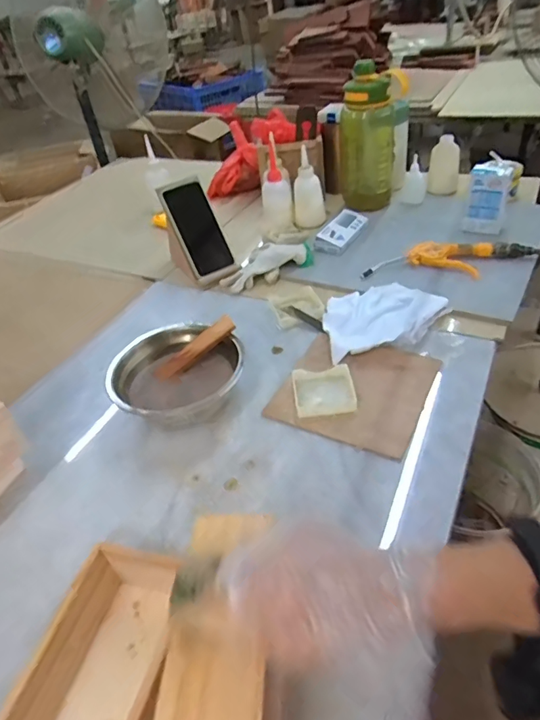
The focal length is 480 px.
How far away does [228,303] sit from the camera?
2.661 feet

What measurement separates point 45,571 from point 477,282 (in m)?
0.728

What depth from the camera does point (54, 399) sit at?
2.380 ft

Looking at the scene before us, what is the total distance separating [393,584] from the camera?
283mm

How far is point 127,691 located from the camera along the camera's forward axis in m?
0.391

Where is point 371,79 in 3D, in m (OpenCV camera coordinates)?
(0.186, -0.514, 0.887)

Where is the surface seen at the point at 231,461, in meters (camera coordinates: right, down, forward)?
(-0.045, 0.119, 0.566)

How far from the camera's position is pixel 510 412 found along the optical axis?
122.6cm

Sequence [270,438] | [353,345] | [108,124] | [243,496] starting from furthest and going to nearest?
1. [108,124]
2. [353,345]
3. [270,438]
4. [243,496]

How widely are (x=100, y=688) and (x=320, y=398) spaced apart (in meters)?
0.371

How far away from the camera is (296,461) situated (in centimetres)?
55.3

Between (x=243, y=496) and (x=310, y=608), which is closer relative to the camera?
(x=310, y=608)

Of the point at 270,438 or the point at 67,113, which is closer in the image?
the point at 270,438

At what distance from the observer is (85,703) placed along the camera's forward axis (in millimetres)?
387

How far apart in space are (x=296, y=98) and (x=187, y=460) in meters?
1.993

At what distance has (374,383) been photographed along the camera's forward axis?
2.102 feet

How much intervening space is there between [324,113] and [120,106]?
3.151 feet

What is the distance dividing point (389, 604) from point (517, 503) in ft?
3.509

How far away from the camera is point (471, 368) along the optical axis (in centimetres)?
65.0

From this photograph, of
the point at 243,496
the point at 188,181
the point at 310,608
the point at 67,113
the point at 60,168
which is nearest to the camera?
the point at 310,608

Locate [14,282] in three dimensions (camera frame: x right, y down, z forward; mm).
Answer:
(-517, -157, 977)

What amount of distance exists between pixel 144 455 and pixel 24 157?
7.234ft

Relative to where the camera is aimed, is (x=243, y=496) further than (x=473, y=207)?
No
